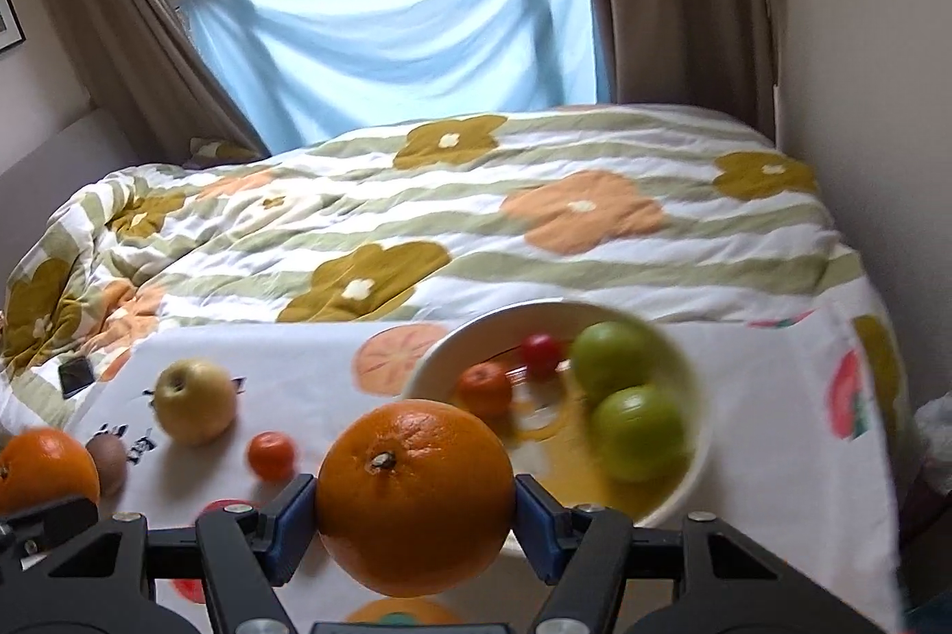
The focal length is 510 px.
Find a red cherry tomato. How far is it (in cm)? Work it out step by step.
Position in the image: (542, 354)
Opposite edges: (522, 341), (557, 367)
Size in pixels = √((557 - 522)² + (367 - 341)²) = 44 px
Actual size ≈ 3.1 cm
Depth = focal length × actual size / size in pixels = 510 × 3.1 / 44 = 35.9 cm
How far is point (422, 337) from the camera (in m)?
0.43
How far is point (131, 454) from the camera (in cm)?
42.1
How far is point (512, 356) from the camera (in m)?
0.38
